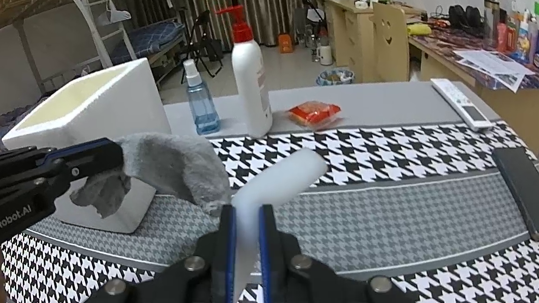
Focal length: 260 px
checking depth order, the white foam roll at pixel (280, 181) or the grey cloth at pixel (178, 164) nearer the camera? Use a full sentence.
Depth-wise, of the white foam roll at pixel (280, 181) and the grey cloth at pixel (178, 164), the nearer is the white foam roll.
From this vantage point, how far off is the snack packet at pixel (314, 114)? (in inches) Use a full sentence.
The camera sees the snack packet at pixel (314, 114) at a depth of 15.4 inches.
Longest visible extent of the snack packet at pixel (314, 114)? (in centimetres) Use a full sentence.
The longest measurement of the snack packet at pixel (314, 114) is around 8.1 centimetres.
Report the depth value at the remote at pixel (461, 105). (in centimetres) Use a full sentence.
Relative to the camera, the remote at pixel (461, 105) sits at a depth of 34.1 centimetres.
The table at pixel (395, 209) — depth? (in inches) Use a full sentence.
The distance between the lens and the table at pixel (395, 209) is 9.7 inches.
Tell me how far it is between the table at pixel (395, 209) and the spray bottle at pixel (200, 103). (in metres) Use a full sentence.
Going straight from the table at pixel (395, 209) to the spray bottle at pixel (200, 103) covers 0.327 metres.
